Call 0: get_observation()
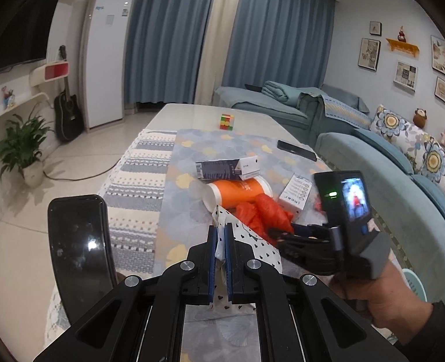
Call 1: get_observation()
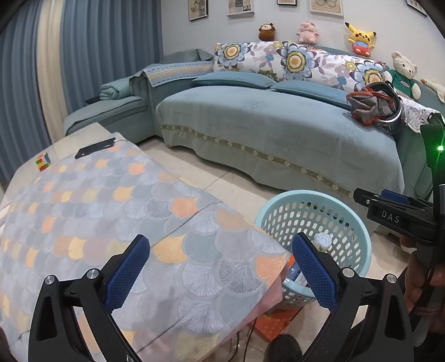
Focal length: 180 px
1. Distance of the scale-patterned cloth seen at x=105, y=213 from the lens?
about 0.272 m
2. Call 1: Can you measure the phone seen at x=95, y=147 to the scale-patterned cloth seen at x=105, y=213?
about 0.386 m
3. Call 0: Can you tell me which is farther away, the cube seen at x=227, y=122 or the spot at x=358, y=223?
the cube seen at x=227, y=122
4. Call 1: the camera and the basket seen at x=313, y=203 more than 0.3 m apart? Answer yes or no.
yes
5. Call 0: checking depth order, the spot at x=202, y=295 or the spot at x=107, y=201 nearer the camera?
the spot at x=202, y=295
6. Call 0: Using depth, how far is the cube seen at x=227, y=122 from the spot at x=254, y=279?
about 0.706 m
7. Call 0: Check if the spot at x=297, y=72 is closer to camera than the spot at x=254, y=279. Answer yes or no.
no
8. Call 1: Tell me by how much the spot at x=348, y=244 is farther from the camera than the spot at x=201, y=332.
about 0.202 m
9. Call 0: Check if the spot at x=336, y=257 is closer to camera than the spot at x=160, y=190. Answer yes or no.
yes
